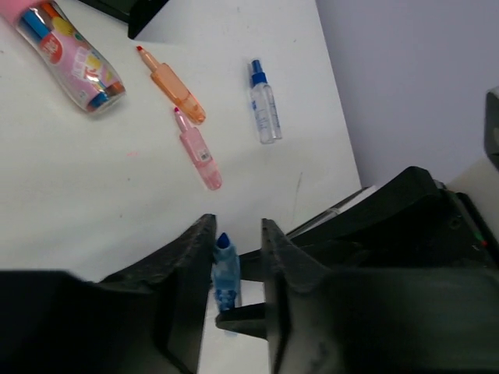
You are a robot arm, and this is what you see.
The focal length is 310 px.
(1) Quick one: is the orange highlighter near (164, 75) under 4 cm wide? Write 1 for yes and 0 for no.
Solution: 1
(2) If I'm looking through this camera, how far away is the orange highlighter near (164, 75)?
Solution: It's roughly 36.4 cm from the lens.
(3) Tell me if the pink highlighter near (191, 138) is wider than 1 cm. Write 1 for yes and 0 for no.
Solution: 1
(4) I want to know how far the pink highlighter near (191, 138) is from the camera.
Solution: 38.2 cm from the camera.
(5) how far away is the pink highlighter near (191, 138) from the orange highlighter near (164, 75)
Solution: About 8.0 cm.
